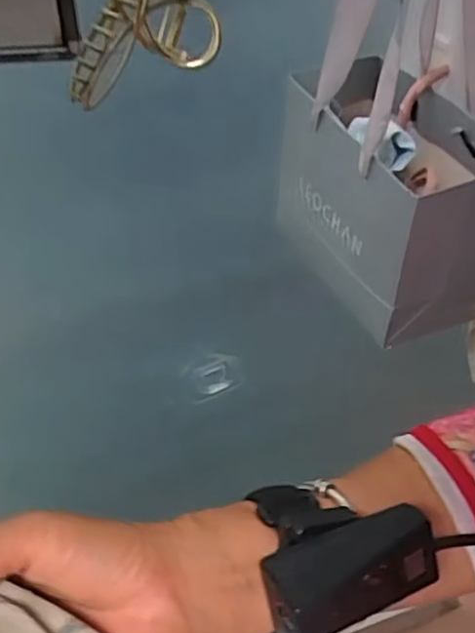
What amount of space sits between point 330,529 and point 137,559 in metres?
0.08

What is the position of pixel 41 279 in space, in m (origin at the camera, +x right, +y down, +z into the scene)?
(-0.163, -0.029, 0.558)

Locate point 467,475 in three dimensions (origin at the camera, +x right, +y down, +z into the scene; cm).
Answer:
(10.4, 7.3, 30.2)

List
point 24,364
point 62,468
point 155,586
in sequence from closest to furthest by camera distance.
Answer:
point 155,586 < point 24,364 < point 62,468

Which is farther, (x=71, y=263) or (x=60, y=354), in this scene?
(x=60, y=354)

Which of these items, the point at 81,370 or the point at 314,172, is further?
the point at 81,370

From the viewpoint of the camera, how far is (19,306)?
569 millimetres

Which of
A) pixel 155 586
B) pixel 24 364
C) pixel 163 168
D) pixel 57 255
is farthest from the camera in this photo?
pixel 24 364

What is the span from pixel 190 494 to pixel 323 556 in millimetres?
505

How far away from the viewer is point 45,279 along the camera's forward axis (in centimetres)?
55.8

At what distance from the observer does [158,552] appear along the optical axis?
0.880 feet

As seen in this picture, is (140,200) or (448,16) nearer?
(448,16)

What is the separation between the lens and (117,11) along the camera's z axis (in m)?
0.32

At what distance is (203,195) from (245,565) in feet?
1.04

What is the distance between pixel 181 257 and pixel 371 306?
19.5 cm

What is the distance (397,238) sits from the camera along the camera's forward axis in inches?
15.18

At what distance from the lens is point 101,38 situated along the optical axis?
1.031ft

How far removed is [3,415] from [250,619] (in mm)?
415

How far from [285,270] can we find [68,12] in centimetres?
35.8

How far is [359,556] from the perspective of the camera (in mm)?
248

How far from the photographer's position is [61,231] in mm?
529

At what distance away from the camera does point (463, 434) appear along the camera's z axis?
1.057ft

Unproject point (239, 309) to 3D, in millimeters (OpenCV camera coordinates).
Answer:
(1, -4, 617)
